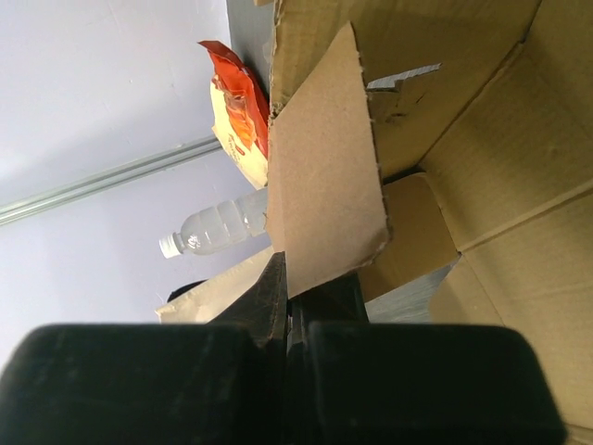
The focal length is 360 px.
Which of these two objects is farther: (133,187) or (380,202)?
(133,187)

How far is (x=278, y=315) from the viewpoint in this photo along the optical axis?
0.283 feet

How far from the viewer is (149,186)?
2.702 ft

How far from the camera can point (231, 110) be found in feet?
1.937

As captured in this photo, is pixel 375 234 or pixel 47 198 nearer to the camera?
pixel 375 234

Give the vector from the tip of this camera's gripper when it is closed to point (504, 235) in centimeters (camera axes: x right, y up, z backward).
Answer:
(10.0, 1.1, -2.0)

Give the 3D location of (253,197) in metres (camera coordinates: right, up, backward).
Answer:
(-0.062, 0.035, -0.509)

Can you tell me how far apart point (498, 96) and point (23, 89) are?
0.642 m

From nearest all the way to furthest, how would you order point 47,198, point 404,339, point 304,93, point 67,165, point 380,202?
point 404,339 < point 380,202 < point 304,93 < point 67,165 < point 47,198

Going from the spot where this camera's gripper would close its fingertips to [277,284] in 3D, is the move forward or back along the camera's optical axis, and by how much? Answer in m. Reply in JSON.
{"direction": "back", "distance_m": 0.039}

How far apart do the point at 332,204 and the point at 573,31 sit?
0.335 feet

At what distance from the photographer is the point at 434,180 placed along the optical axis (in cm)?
20.5

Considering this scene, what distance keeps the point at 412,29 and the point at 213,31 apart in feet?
1.840

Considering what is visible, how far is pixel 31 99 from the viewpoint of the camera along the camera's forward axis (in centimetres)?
55.5

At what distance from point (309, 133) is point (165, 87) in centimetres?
63.8

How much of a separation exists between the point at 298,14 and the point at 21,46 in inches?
22.46

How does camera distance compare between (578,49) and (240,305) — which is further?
(578,49)

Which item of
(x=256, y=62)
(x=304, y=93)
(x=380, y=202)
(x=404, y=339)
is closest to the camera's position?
(x=404, y=339)

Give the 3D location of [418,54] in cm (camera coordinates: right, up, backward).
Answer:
(3.9, 5.4, -11.7)

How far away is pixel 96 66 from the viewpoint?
550 millimetres

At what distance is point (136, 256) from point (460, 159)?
29.27 inches

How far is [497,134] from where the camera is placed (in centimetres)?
15.5

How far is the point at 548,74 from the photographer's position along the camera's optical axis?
0.127m

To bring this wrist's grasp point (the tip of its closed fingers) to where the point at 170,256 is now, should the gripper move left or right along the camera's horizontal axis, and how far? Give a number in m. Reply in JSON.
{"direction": "left", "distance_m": 0.173}

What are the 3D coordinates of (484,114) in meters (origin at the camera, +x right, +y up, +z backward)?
(0.082, 0.047, -0.158)

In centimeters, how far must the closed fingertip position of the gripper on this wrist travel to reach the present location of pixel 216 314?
37.6

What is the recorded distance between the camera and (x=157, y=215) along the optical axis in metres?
0.808
